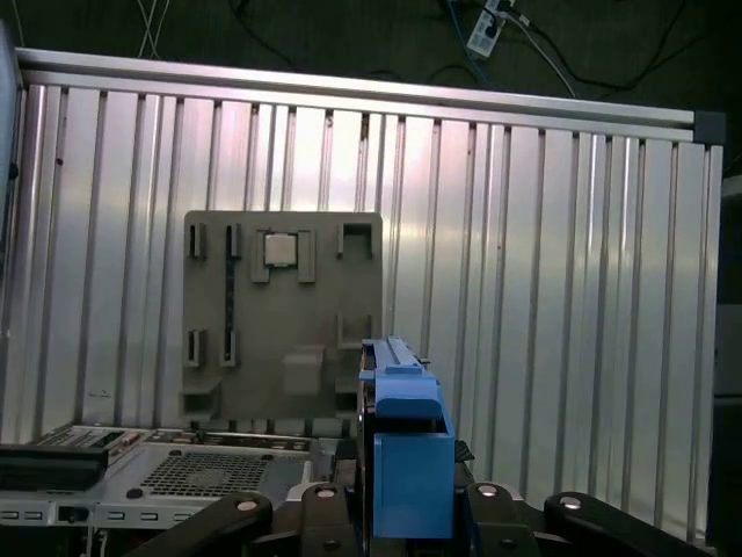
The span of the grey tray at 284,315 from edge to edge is 8 inches.
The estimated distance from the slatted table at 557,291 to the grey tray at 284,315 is 12 inches.
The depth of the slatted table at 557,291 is 20 inches.
